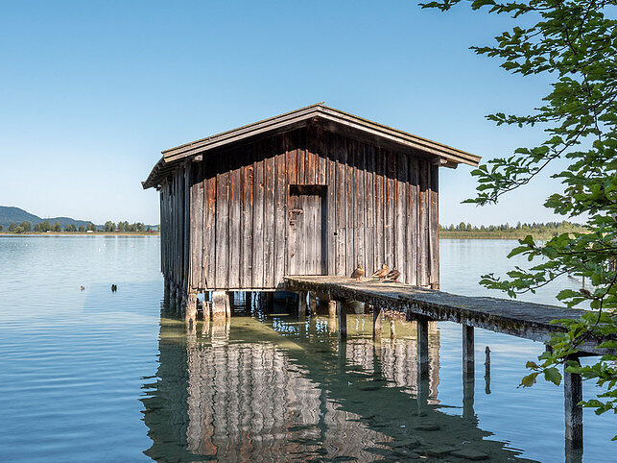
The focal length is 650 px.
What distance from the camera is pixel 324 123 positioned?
672 inches

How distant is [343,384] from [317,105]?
7724 mm

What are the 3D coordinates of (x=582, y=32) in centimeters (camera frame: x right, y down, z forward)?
(170, -123, 396)

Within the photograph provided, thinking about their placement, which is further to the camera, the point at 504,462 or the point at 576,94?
the point at 504,462

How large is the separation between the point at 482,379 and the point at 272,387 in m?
3.82

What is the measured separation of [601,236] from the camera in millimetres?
3250

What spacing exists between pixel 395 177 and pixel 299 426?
10.3m

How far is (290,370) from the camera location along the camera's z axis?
12.6 meters

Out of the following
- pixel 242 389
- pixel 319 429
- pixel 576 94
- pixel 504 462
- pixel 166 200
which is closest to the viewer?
pixel 576 94

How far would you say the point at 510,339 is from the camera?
56.2 ft

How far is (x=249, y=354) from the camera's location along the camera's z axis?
46.4ft

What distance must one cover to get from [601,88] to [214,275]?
14189 millimetres

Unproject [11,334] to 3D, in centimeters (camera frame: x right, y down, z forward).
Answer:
(-770, 266, 1707)

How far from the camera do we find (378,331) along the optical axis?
659 inches

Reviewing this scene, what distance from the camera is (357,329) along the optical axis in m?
17.8

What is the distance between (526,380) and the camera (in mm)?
3535

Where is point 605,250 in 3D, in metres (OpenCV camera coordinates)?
(1.41, 0.09, 3.07)

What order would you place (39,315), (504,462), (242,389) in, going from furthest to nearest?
(39,315) → (242,389) → (504,462)

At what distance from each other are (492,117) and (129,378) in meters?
9.47

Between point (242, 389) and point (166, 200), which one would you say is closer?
point (242, 389)

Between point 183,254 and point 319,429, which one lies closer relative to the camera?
point 319,429

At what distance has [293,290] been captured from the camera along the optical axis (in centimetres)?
1685

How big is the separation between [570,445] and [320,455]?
286cm
